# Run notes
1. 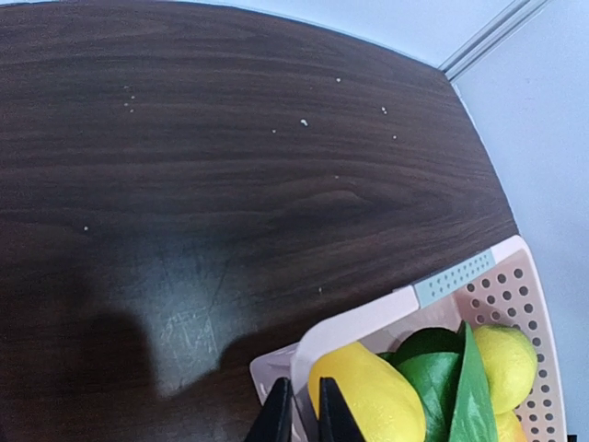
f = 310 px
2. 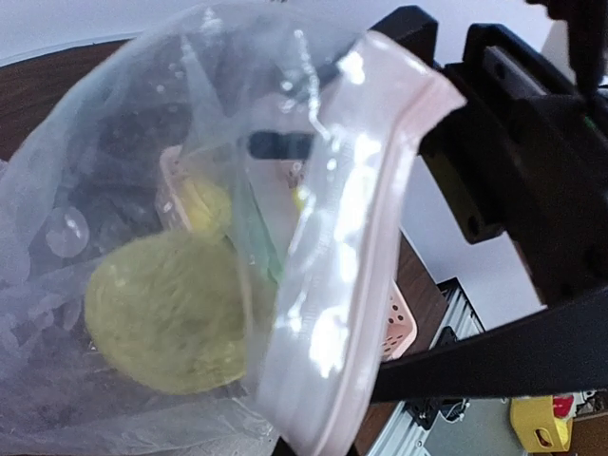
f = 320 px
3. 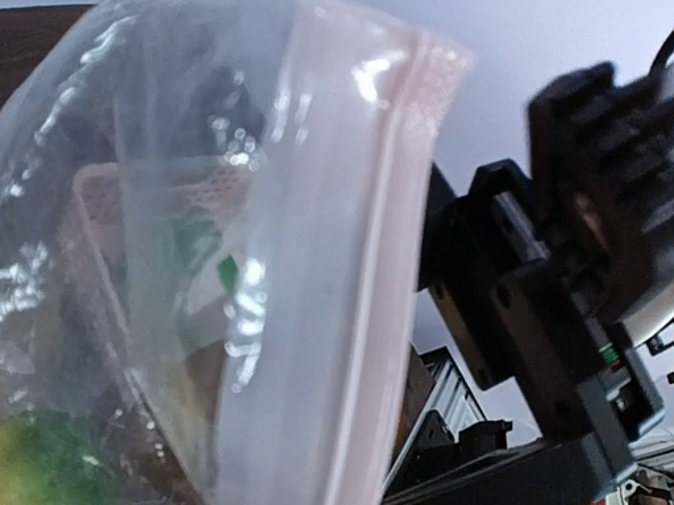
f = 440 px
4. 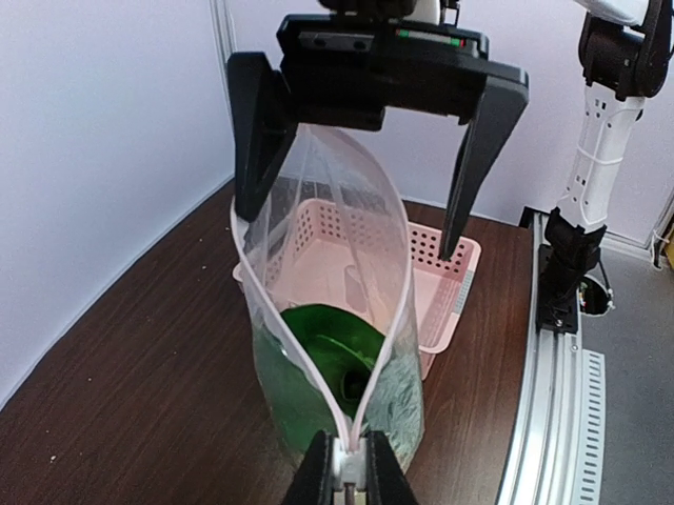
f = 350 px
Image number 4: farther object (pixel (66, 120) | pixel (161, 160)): Pixel (161, 160)
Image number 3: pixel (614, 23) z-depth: 419 mm
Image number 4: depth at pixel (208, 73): 701 mm
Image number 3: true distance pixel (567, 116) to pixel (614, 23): 533 mm
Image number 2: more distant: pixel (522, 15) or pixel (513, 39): Pixel (522, 15)
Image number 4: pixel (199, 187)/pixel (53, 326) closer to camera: Pixel (53, 326)
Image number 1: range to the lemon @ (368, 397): 114 mm
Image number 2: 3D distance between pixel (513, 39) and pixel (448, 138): 50 mm
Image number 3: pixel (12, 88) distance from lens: 332 mm
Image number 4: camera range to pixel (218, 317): 514 mm
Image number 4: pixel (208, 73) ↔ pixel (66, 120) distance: 370 mm
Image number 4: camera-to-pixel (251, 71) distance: 139 mm
